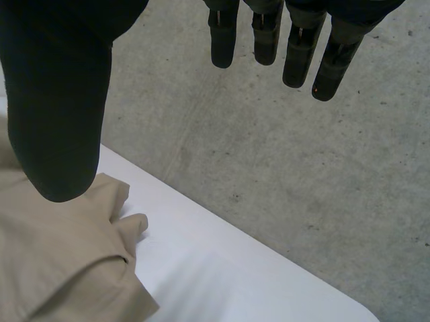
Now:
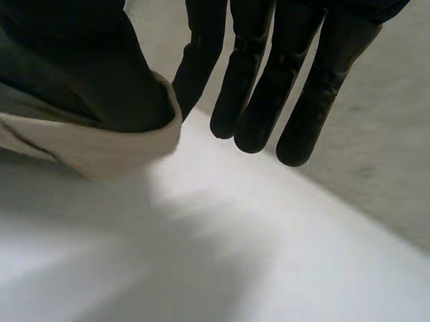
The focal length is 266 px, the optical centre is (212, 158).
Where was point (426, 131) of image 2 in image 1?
[259, 172]
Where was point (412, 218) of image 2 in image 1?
[256, 228]
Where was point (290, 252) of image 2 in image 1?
[161, 271]
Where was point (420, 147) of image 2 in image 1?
[257, 182]
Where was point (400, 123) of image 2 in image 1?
[245, 166]
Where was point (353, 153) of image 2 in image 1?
[219, 186]
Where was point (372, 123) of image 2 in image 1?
[229, 166]
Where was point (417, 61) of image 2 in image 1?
[251, 126]
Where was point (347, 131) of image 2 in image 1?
[214, 171]
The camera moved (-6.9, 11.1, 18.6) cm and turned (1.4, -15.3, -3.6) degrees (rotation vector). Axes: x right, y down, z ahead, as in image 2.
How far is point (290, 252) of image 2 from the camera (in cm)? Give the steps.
Match in image 1: (161, 271)
Lens distortion: small
Corrected for the turn = (161, 271) rotated by (-1.4, 15.3, 3.6) degrees = (225, 275)
Shift in x = 225 - 290 = -65 px
Pixels from centre = 225 - 212 = 13 px
Depth = (focal length * move right - pixels from centre * move ahead) / shift = (266 * (-6.9) - 13 * 18.6) / (-65) = (-1835.4 - 241.8) / (-65) = -2077.2 / (-65) = 32.0 cm
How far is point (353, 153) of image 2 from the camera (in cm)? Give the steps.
Match in image 1: (219, 186)
Lens distortion: small
Corrected for the turn = (219, 186) rotated by (-1.4, 15.3, 3.6) degrees = (290, 197)
Shift in x = 290 - 353 = -63 px
Pixels from centre = 290 - 212 = 78 px
Depth = (focal length * move right - pixels from centre * move ahead) / shift = (266 * (-6.9) - 78 * 18.6) / (-63) = (-1835.4 - 1450.8) / (-63) = -3286.2 / (-63) = 52.2 cm
